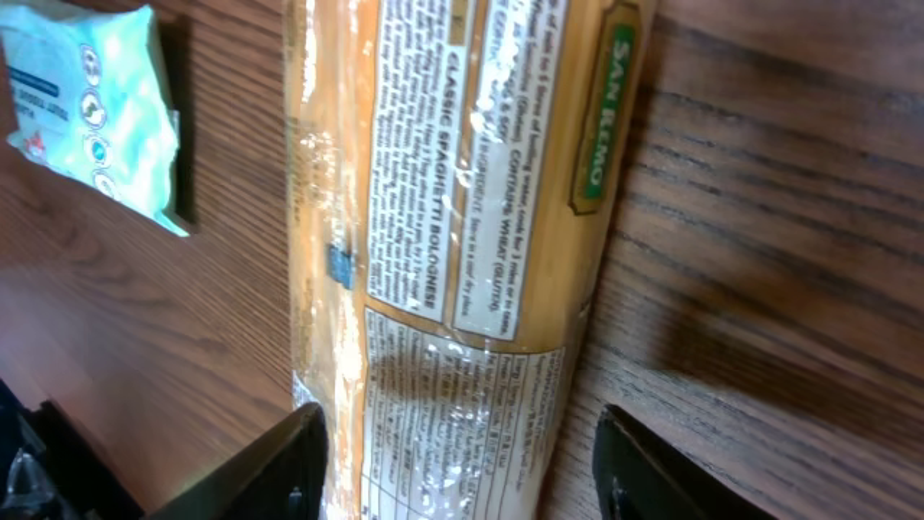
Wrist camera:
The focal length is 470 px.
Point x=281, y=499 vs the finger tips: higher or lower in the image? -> lower
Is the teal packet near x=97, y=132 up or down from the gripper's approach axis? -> up
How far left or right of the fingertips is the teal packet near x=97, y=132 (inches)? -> 5.3 in left
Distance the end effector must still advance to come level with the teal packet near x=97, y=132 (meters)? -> 0.104 m
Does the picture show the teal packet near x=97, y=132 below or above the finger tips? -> above
